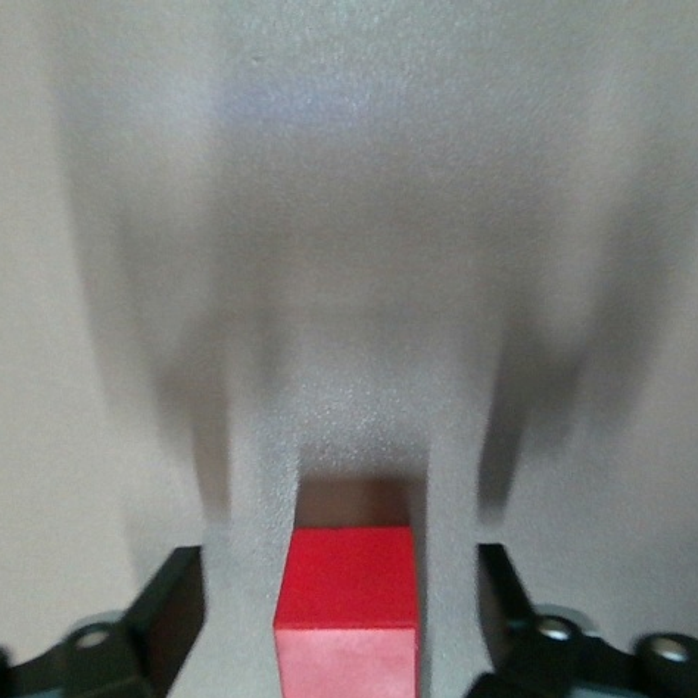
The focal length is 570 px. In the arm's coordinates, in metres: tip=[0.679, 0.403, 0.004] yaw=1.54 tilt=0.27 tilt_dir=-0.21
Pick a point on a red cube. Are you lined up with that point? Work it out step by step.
Red cube: at (346, 626)
Going straight down, the gripper lands at: (339, 563)
Error right in the image ≈ 0.005 m
Error up in the image ≈ 0.007 m (as if seen from straight overhead; perspective puts the point's pixel below the landing spot)
Image right, in the arm's axes = (cos(yaw), sin(yaw)) = (cos(1.54), sin(1.54)) = (0.031, 1.000)
Image up, in the arm's axes = (-sin(yaw), cos(yaw)) = (-1.000, 0.031)
Move = error right × image right + error up × image up = 0.005 × (0.031, 1.000) + 0.007 × (-1.000, 0.031) = (-0.007, 0.005) m
Target = tip + move = (0.679, 0.403) + (-0.007, 0.005) = (0.672, 0.408) m
Distance to move = √((-0.007)² + 0.005²) = 0.009 m
Lined up (within 0.02 m)? 0.009 < 0.02, so yes
